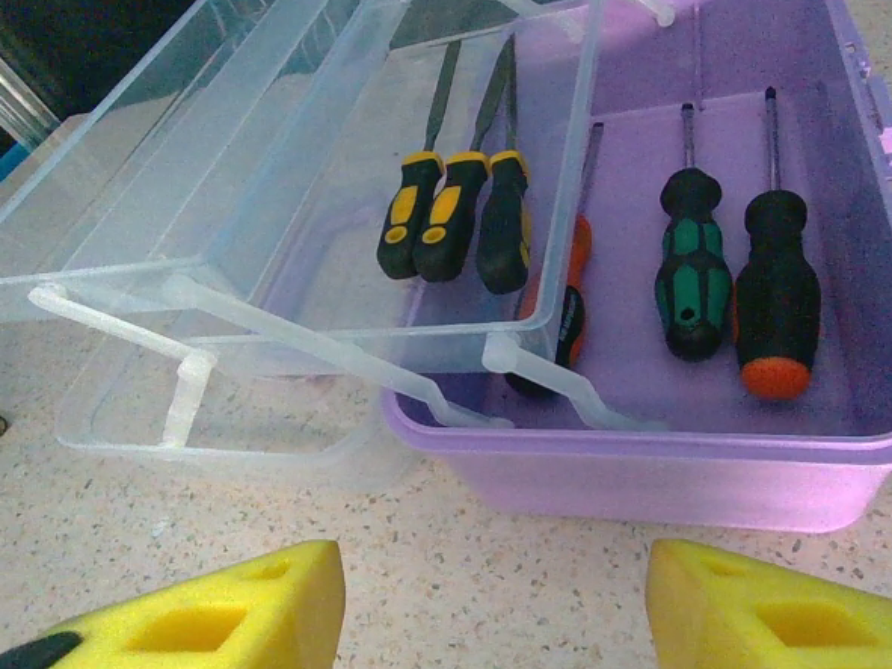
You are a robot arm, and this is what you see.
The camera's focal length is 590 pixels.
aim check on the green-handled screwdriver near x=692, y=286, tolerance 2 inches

No

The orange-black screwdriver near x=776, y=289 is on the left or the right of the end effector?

Right

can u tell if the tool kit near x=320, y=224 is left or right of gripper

Left

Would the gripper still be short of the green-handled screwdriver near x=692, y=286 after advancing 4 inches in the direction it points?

Yes

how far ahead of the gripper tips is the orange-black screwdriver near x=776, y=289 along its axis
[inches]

5.4 inches

